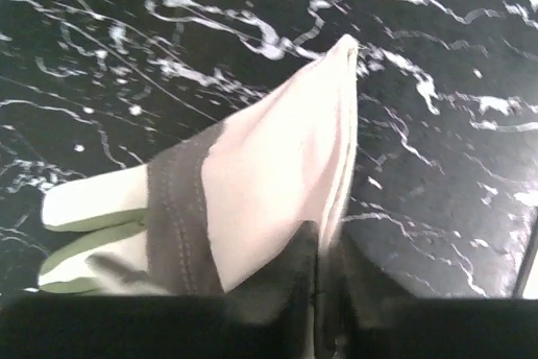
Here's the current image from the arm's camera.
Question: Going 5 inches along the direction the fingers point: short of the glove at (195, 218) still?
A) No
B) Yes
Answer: A

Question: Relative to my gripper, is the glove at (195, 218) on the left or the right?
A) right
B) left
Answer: B

